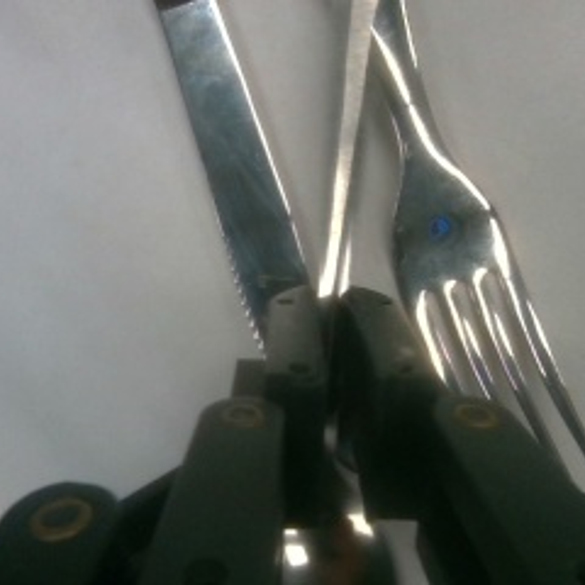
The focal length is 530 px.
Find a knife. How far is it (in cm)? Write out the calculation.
Pixel: (254, 223)
Opposite edges: (209, 173), (270, 156)
Size in the image = sqrt((270 - 209)**2 + (173 - 156)**2) = 63 px
Physical size ~ 1.4 cm
Distance from the camera = focal length * physical size / size in the image = 530 * 1.4 / 63 = 11.8 cm
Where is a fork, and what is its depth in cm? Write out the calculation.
Pixel: (457, 274)
Opposite edges: (396, 277), (504, 232)
Size in the image = sqrt((504 - 396)**2 + (277 - 232)**2) = 117 px
Physical size ~ 2.4 cm
Distance from the camera = focal length * physical size / size in the image = 530 * 2.4 / 117 = 10.9 cm
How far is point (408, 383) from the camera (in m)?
0.072
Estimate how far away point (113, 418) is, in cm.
12.0
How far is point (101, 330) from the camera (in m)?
0.120
